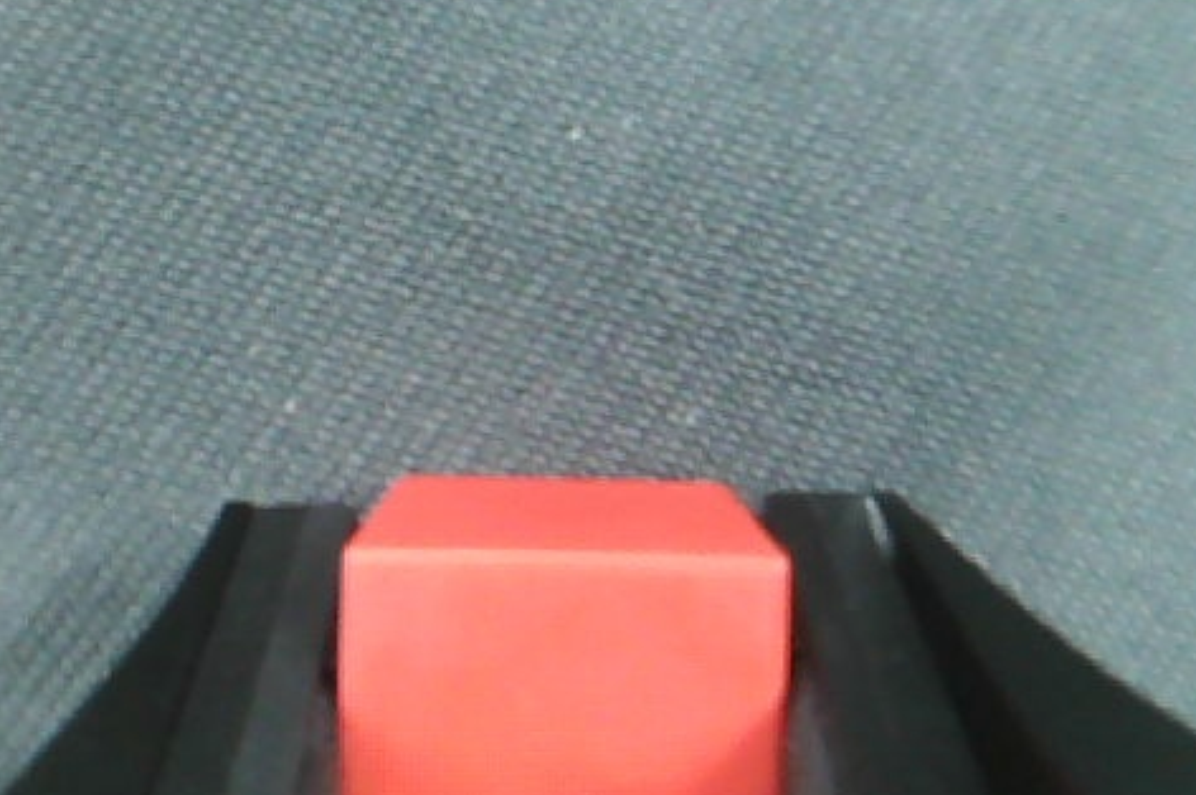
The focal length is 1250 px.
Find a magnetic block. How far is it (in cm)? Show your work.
Position in the image: (563, 646)
Endpoints: (340, 684), (786, 684)
Apparent span = 786 - 340 = 446 px
Physical span ≈ 3.3 cm
Depth = focal length · physical span / apparent span = 1250 · 3.3 / 446 = 9.2 cm
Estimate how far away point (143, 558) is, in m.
0.131
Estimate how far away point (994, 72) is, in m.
0.142
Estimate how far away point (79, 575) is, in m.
0.130
